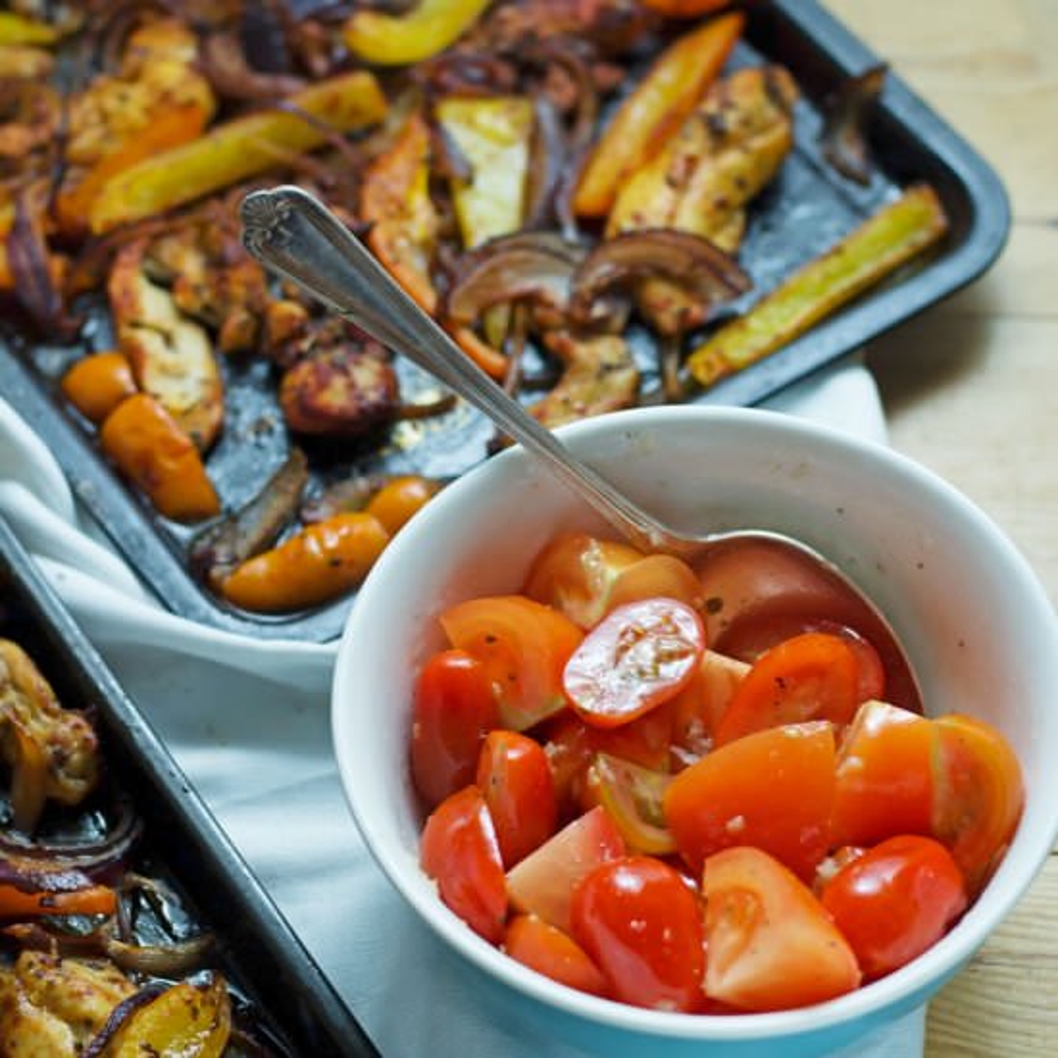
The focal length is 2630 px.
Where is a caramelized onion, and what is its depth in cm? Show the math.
Pixel: (658, 264)
Edges: (574, 274), (737, 262)
Apparent size = √((737 - 574)² + (274 - 262)²) = 163 px
Real size ≈ 4.2 cm
Depth = focal length × real size / apparent size = 2630 × 4.2 / 163 = 67.8 cm
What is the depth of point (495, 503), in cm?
55.1
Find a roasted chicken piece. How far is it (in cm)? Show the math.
Pixel: (710, 177)
Edges: (639, 304), (774, 66)
Apparent size = √((774 - 639)² + (304 - 66)²) = 274 px
Real size ≈ 7.3 cm
Depth = focal length × real size / apparent size = 2630 × 7.3 / 274 = 70.1 cm
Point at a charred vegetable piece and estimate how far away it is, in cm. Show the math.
Pixel: (237, 151)
Edges: (91, 216), (379, 89)
Apparent size = √((379 - 91)² + (216 - 89)²) = 315 px
Real size ≈ 8.5 cm
Depth = focal length × real size / apparent size = 2630 × 8.5 / 315 = 71.0 cm
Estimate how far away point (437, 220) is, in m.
0.70
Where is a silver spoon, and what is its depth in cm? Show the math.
Pixel: (439, 354)
Edges: (243, 210), (918, 695)
Apparent size = √((918 - 243)² + (695 - 210)²) = 831 px
Real size ≈ 17.0 cm
Depth = focal length × real size / apparent size = 2630 × 17.0 / 831 = 53.8 cm
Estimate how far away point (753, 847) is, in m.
0.50
